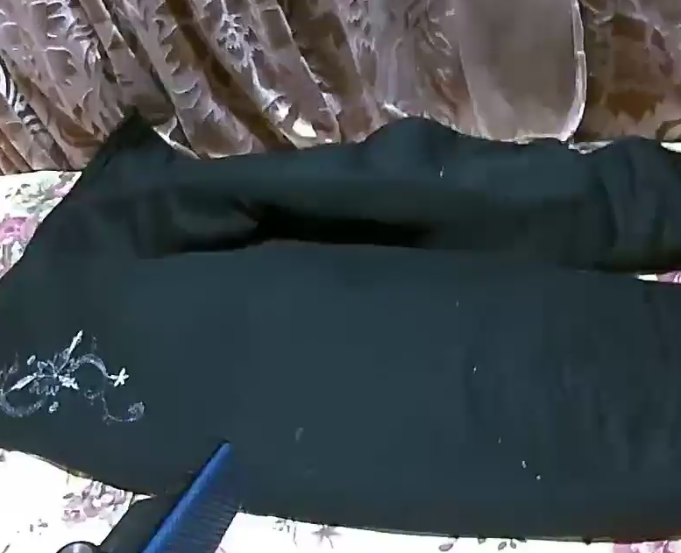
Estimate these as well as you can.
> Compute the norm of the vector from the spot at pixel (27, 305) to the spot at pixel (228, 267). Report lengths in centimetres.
19.5 cm
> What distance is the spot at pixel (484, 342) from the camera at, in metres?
Its depth is about 0.293 m.
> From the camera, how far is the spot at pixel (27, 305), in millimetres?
Looks like 408 mm.
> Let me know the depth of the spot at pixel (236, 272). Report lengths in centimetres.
Depth: 38.1 cm.
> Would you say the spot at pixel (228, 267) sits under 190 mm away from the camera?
No
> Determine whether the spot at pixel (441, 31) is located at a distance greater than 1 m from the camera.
No
